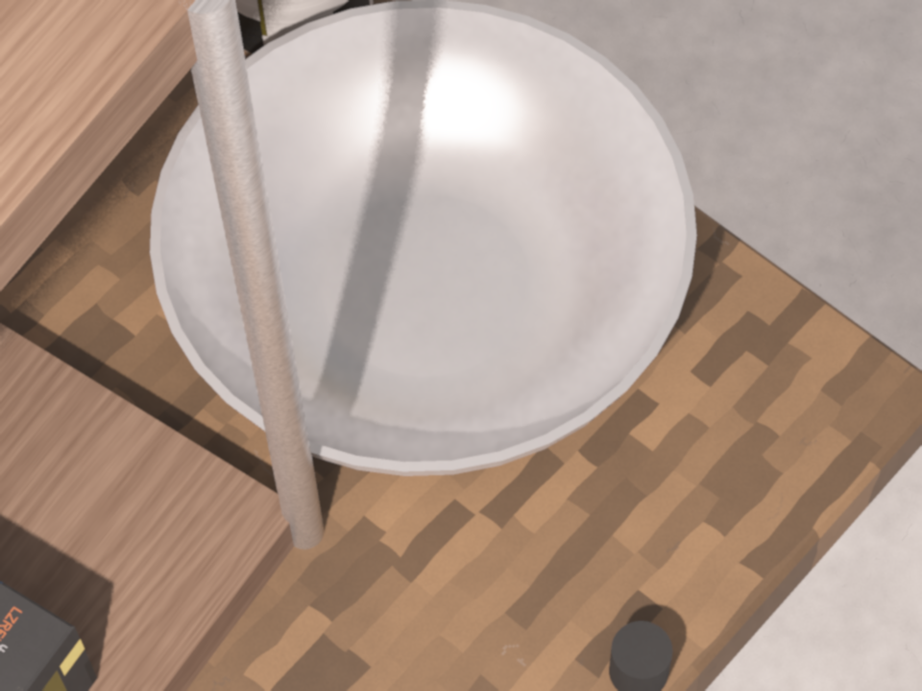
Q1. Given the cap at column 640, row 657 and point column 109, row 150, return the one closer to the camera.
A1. point column 109, row 150

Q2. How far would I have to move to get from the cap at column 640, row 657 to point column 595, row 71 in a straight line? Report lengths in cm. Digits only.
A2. 18.4

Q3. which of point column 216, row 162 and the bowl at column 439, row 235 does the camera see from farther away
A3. bowl at column 439, row 235

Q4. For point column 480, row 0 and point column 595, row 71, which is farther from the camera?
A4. point column 480, row 0

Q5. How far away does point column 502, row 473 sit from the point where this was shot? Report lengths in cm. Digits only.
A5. 71.4

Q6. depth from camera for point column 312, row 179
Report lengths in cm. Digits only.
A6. 75.3

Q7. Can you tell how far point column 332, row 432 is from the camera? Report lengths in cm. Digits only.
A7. 70.3

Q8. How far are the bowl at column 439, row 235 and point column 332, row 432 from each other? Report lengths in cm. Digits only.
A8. 8.1

